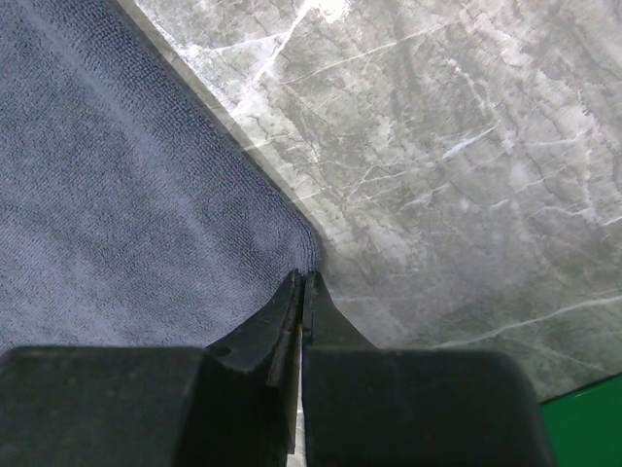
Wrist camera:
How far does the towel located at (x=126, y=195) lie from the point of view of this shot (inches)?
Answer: around 5.7 inches
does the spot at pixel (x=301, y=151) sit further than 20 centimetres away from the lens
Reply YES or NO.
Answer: NO
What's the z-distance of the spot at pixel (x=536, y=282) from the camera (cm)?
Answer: around 13.9 centimetres
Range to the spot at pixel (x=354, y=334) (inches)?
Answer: around 3.4 inches
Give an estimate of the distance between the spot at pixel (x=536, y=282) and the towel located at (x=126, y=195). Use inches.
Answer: around 6.2 inches
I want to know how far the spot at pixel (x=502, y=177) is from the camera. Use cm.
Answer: around 12.6 centimetres
